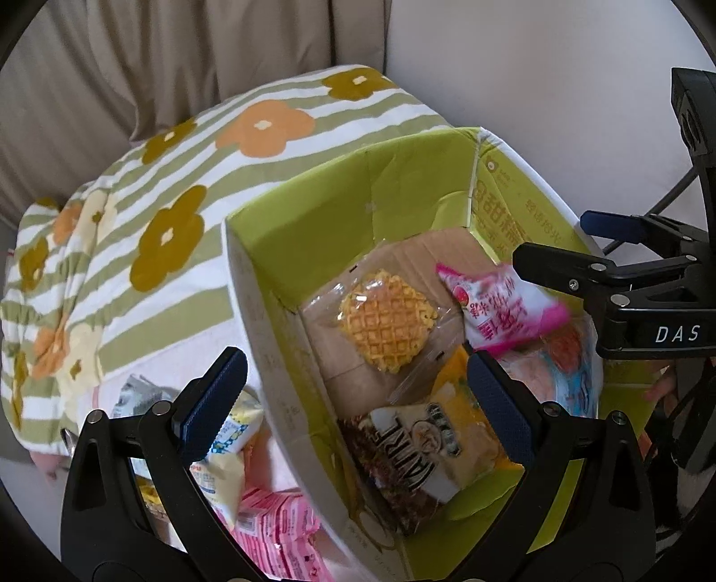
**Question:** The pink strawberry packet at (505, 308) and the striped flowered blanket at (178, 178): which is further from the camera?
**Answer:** the striped flowered blanket

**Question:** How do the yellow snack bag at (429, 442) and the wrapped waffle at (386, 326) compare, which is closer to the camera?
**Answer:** the yellow snack bag

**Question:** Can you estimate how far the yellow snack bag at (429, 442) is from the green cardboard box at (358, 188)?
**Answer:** 20.6 cm

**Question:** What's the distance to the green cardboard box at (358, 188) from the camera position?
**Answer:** 22.8 cm

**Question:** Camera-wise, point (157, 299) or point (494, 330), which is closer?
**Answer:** point (494, 330)

